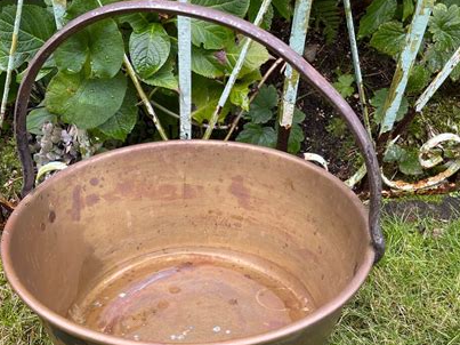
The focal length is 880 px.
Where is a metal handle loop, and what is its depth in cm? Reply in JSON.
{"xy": [220, 21], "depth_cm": 76.6}
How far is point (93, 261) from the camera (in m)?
0.950
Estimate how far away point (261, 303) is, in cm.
93.2
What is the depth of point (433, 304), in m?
0.951
